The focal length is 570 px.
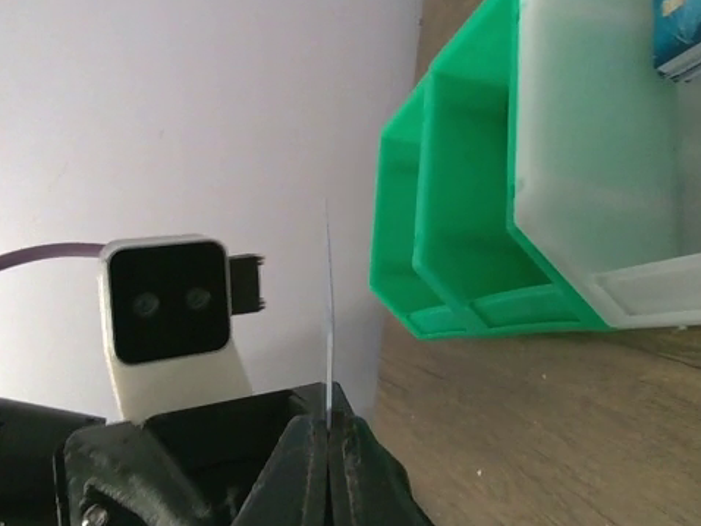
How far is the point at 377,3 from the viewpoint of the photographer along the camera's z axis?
758 mm

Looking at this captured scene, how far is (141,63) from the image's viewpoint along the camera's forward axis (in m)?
0.69

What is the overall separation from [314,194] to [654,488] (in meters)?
0.54

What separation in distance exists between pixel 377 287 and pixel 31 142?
469 millimetres

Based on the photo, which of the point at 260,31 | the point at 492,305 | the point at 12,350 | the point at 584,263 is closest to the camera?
the point at 584,263

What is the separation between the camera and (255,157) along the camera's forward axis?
0.72 m

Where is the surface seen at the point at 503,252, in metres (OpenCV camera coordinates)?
(0.098, -0.007, 0.372)

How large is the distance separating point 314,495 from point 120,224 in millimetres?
677

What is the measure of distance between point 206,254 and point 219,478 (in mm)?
77

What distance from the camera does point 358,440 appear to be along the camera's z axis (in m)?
0.08

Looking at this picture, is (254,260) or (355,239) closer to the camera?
(254,260)

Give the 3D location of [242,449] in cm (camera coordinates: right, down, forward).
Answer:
(-3.6, 6.3, 19.2)

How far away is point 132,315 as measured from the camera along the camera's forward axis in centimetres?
19.3

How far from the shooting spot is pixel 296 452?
0.257 ft

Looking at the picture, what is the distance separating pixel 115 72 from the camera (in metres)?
0.68

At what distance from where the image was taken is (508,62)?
35.8 centimetres

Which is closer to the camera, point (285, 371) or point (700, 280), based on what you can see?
point (700, 280)
